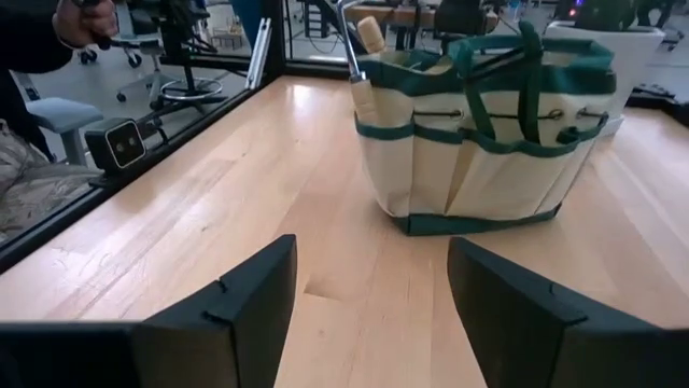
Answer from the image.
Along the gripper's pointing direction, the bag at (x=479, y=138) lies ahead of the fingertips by 15.9 cm.
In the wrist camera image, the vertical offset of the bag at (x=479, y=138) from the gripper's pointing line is 0.2 cm up.
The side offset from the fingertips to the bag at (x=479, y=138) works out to 9.0 cm to the right.
